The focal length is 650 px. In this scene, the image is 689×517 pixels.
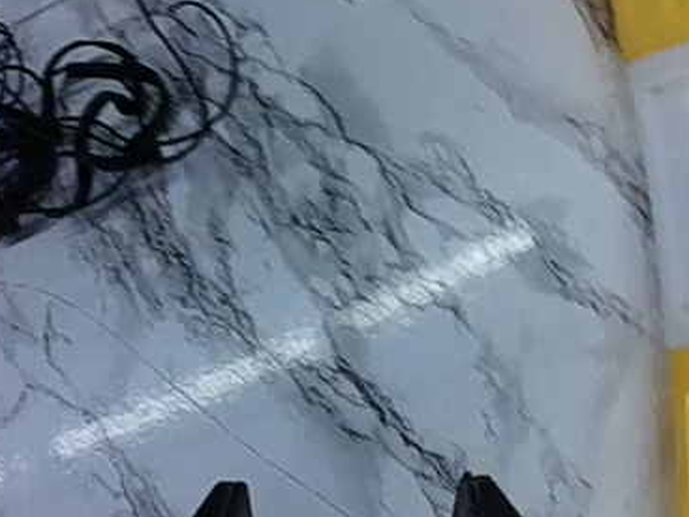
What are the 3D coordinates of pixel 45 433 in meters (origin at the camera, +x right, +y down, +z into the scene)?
(-0.128, 0.078, 0.256)

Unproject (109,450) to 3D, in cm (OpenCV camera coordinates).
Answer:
(-9.8, 8.3, 25.5)

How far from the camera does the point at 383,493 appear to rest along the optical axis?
0.837ft

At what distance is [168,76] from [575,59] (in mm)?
189

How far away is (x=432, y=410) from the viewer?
10.23 inches

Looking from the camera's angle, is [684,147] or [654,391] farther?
[654,391]

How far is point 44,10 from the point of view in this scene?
281 mm

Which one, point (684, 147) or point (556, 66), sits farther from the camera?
point (556, 66)

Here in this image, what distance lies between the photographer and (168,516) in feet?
0.828

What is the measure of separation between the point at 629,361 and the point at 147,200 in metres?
0.220

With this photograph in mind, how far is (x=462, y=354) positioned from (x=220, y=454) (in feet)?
0.351

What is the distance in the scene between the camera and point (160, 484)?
0.834 ft

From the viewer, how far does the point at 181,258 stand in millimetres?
267

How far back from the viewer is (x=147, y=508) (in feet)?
0.829

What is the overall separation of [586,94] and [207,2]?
0.182 meters

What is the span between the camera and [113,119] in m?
0.273

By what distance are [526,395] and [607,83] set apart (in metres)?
0.147

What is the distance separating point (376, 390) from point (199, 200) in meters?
0.108

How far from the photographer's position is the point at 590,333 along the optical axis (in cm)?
26.4

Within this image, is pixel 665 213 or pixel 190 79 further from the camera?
pixel 190 79

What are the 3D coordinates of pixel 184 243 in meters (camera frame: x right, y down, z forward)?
(-0.067, -0.006, 0.267)
